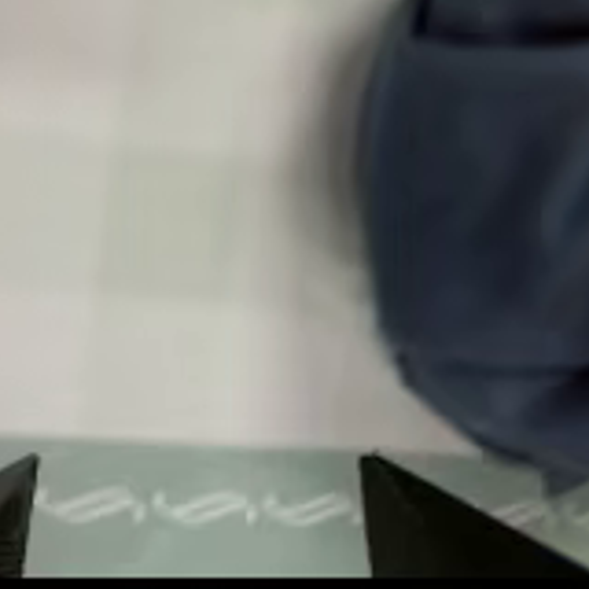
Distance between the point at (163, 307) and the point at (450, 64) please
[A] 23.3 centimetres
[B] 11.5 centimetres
B
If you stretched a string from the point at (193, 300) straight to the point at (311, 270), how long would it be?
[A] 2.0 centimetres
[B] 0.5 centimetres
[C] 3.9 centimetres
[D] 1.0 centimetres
C
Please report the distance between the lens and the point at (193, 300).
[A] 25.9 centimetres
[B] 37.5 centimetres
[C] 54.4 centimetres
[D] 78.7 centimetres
A
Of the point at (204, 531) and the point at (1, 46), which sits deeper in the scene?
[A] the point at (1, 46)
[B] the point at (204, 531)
B
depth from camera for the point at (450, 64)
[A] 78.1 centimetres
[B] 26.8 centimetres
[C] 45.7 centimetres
B
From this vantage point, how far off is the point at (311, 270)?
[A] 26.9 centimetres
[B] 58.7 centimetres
A
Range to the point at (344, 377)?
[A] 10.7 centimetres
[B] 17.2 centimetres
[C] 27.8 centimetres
C
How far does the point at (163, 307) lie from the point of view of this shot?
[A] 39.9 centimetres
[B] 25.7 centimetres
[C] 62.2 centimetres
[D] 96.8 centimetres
B
